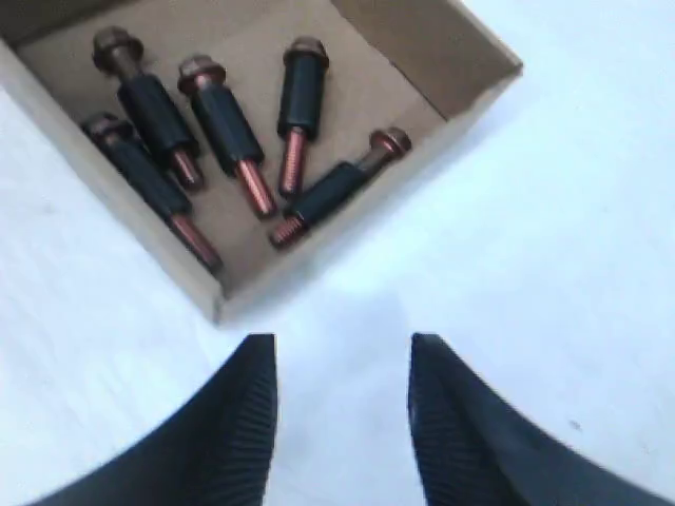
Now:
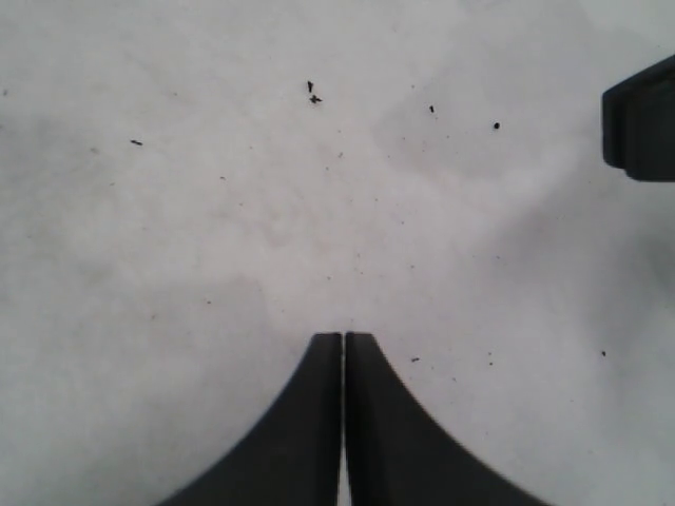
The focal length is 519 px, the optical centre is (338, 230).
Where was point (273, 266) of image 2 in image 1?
out of view
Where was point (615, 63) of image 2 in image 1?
out of view
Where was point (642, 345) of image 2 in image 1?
out of view
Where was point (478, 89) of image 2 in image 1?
out of view
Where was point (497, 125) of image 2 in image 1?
out of view
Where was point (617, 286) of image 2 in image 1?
out of view
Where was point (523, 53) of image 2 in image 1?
out of view
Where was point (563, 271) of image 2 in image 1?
out of view
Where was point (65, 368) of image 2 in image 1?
out of view
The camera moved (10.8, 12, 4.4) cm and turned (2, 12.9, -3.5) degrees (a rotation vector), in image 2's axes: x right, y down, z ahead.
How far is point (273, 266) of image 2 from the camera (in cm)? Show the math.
Match in image 1: out of view, so can't triangulate
Depth ≈ 18.1 cm
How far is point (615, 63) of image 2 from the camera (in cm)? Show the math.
Match in image 1: out of view, so can't triangulate
Depth ≈ 33.5 cm
